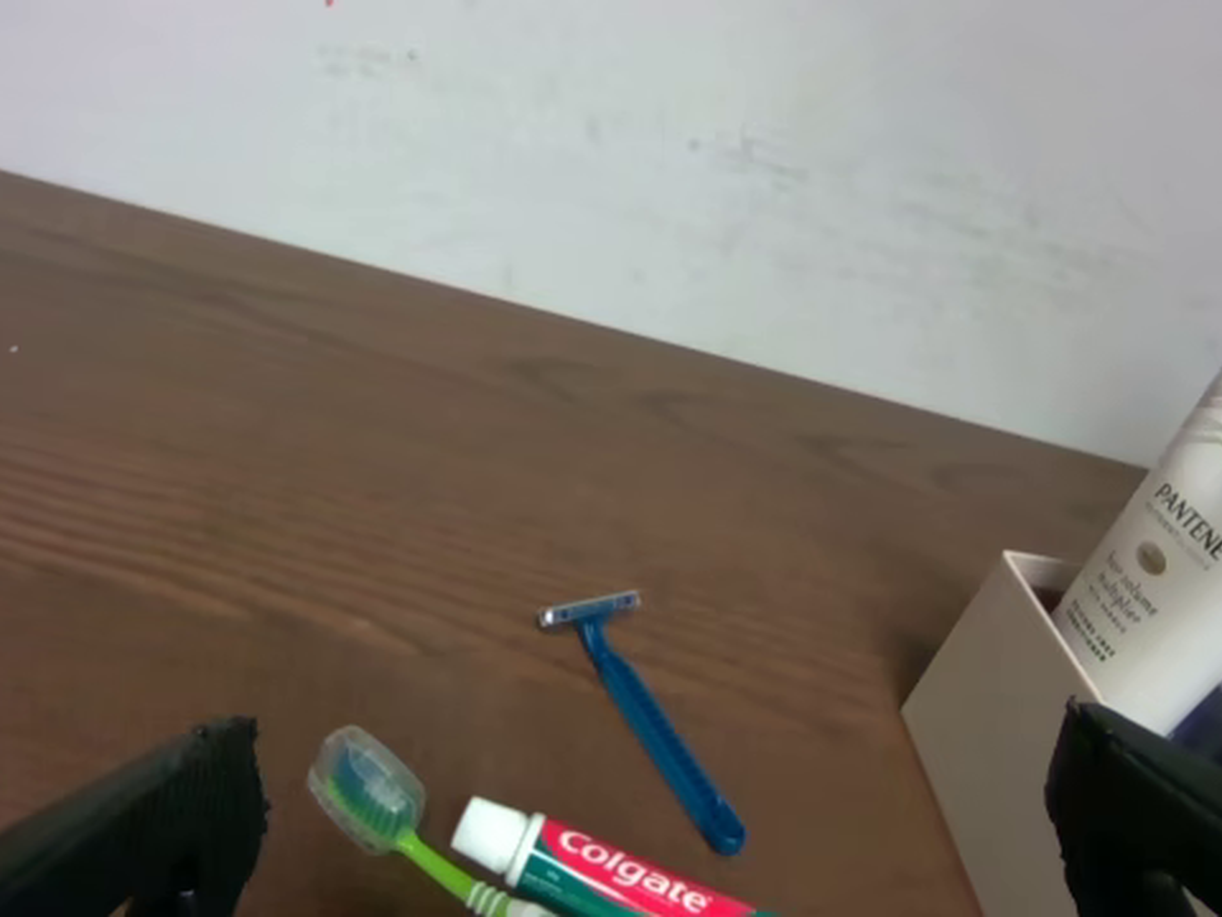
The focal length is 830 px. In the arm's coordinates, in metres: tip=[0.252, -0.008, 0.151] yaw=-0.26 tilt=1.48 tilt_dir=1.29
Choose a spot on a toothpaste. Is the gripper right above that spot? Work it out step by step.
Toothpaste: pixel (612, 869)
Where the gripper would land: below the picture
Offset right in the picture ≈ 0.037 m
Offset up in the picture ≈ 0.082 m
Picture right, in the arm's axes = (cos(yaw), sin(yaw)) = (cos(-0.26), sin(-0.26)) = (0.966, -0.257)
Picture up, in the arm's axes = (-sin(yaw), cos(yaw)) = (0.257, 0.966)
Move = offset right × picture right + offset up × picture up = 0.037 × (0.966, -0.257) + 0.082 × (0.257, 0.966) = (0.057, 0.070) m
Target = tip + move = (0.252, -0.008) + (0.057, 0.070) = (0.309, 0.062) m
Distance to move = √(0.057² + 0.070²) = 0.090 m
Lined up (within 0.02 m)? 0.090 ≥ 0.02, so no
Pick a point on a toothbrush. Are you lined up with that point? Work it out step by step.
Toothbrush: pixel (367, 775)
Where the gripper would land: below the picture
Offset right in the picture ≈ -0.041 m
Offset up in the picture ≈ 0.099 m
Picture right, in the arm's axes = (cos(yaw), sin(yaw)) = (cos(-0.26), sin(-0.26)) = (0.966, -0.257)
Picture up, in the arm's axes = (-sin(yaw), cos(yaw)) = (0.257, 0.966)
Move = offset right × picture right + offset up × picture up = -0.041 × (0.966, -0.257) + 0.099 × (0.257, 0.966) = (-0.014, 0.106) m
Target = tip + move = (0.252, -0.008) + (-0.014, 0.106) = (0.238, 0.098) m
Distance to move = √((-0.014)² + 0.106²) = 0.107 m
Lined up (within 0.02 m)? 0.107 ≥ 0.02, so no
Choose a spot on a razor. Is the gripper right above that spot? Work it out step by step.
Razor: pixel (647, 714)
Where the gripper would land: below the picture
Offset right in the picture ≈ 0.051 m
Offset up in the picture ≈ 0.154 m
Picture right, in the arm's axes = (cos(yaw), sin(yaw)) = (cos(-0.26), sin(-0.26)) = (0.966, -0.257)
Picture up, in the arm's axes = (-sin(yaw), cos(yaw)) = (0.257, 0.966)
Move = offset right × picture right + offset up × picture up = 0.051 × (0.966, -0.257) + 0.154 × (0.257, 0.966) = (0.089, 0.136) m
Target = tip + move = (0.252, -0.008) + (0.089, 0.136) = (0.341, 0.128) m
Distance to move = √(0.089² + 0.136²) = 0.163 m
Lined up (within 0.02 m)? 0.163 ≥ 0.02, so no
